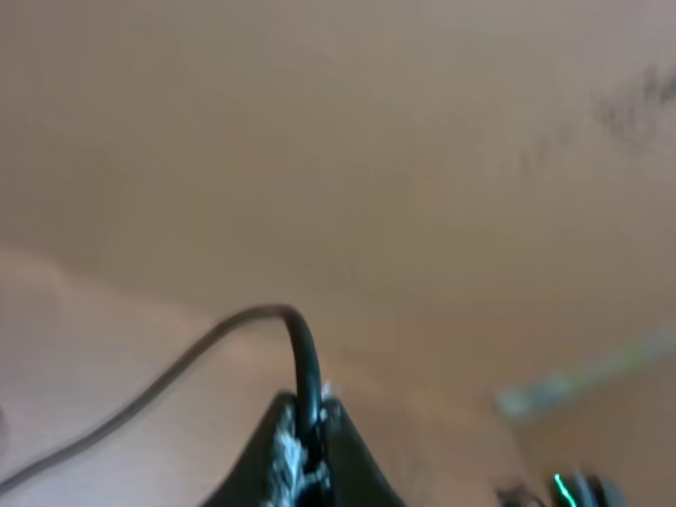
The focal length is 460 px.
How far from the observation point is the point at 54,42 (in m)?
0.432

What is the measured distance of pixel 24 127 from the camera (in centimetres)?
49.4

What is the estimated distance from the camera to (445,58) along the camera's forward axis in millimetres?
490

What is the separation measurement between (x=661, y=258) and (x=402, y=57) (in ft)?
2.079

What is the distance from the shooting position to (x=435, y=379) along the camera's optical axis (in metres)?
1.095

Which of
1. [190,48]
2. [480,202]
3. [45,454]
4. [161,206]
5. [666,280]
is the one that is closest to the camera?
[190,48]

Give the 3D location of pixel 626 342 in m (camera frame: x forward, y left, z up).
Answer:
(1.052, -0.644, -0.201)

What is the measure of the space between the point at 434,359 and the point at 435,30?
28.61 inches

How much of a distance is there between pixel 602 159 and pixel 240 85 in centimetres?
48.3

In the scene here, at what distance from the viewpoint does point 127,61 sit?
455mm

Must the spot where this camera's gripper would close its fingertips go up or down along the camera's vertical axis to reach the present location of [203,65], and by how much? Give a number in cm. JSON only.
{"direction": "up", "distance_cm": 22.9}

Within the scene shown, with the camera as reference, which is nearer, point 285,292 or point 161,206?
point 161,206

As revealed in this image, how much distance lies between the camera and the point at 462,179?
0.628m

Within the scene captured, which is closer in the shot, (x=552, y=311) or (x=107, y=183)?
(x=107, y=183)

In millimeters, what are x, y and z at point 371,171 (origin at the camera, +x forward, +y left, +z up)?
(599, -42, 107)

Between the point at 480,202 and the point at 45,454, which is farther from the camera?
the point at 480,202

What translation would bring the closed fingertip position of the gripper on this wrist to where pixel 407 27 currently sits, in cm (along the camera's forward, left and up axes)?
(36.5, -7.5, 26.0)

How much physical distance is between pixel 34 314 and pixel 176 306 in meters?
0.209

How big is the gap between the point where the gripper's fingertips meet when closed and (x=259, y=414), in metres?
0.681

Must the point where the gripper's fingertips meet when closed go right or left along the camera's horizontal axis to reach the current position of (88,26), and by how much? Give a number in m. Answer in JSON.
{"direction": "left", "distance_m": 0.235}

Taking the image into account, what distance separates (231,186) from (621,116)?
1.621 feet

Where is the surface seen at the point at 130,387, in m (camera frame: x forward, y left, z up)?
(0.612, 0.286, -0.185)

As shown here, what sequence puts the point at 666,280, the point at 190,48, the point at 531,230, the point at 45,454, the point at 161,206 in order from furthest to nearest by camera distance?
the point at 666,280
the point at 531,230
the point at 161,206
the point at 45,454
the point at 190,48

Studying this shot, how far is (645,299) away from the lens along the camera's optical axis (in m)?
0.917

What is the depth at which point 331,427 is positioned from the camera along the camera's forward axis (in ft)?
0.249

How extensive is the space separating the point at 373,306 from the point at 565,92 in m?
0.453

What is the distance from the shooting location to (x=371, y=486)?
59 millimetres
